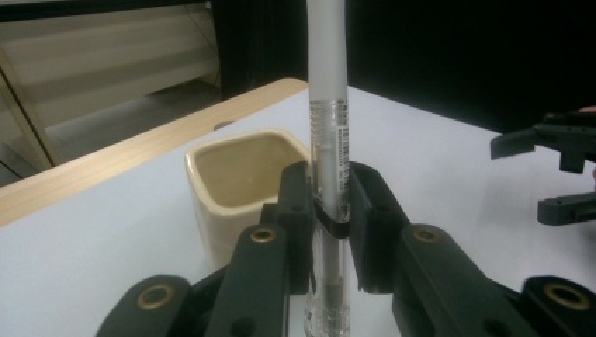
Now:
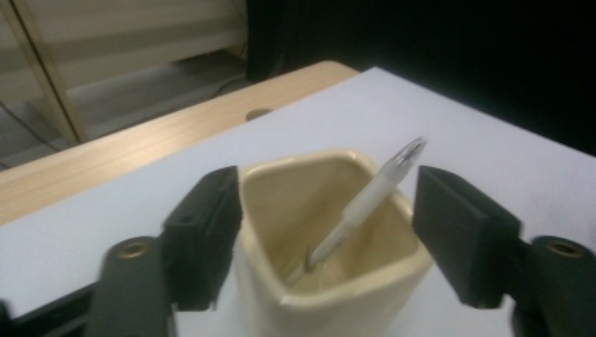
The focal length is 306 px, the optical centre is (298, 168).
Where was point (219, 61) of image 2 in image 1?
[196, 90]
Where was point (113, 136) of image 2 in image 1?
[94, 154]
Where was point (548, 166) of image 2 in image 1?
[470, 145]
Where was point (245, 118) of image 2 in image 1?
[212, 129]
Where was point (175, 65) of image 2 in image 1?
[151, 97]
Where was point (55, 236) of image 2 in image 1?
[49, 230]
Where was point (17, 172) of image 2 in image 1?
[10, 188]
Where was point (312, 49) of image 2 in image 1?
[281, 71]
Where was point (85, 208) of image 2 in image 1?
[73, 208]
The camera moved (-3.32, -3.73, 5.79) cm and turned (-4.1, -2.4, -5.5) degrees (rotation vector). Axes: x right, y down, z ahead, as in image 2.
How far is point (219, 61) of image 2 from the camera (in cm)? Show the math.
In image 1: (196, 90)
Lens distortion: small
Corrected for the turn = (196, 90) rotated by (4.1, 2.4, 5.5) degrees = (217, 58)
Parallax in y = 58 − 61 = -3 px, too small to triangulate
Depth ≈ 208.1 cm
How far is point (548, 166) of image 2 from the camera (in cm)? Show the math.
In image 1: (470, 145)
Lens distortion: small
Corrected for the turn = (470, 145) rotated by (4.1, 2.4, 5.5) degrees = (491, 140)
Parallax in x = 491 − 548 = -57 px
Pixels from centre = 491 − 298 = 193 px
Depth = (focal length × move right − pixels from centre × move ahead) / parallax = (306 × (-3.32) − 193 × 5.79) / (-57) = (-1015.92 − 1117.47) / (-57) = -2133.39 / (-57) = 37.4 cm
